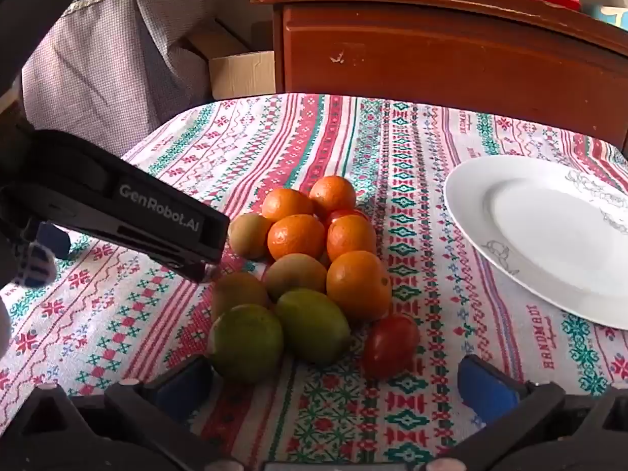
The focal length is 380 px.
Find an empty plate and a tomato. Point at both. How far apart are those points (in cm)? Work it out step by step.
Empty plate: at (567, 238), depth ≈ 22.5 cm
Tomato: at (388, 344), depth ≈ 14.8 cm
Gap across the image ≈ 14.8 cm
Depth gap = 22.5 − 14.8 = 7.7 cm
Distance = √(gap across the image² + depth gap²) = √(14.8² + 7.7²) = 16.7 cm
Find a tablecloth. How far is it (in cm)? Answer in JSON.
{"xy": [442, 386], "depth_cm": 14.9}
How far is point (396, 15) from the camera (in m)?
0.323
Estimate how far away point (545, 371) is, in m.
0.149
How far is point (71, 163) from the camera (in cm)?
9.4
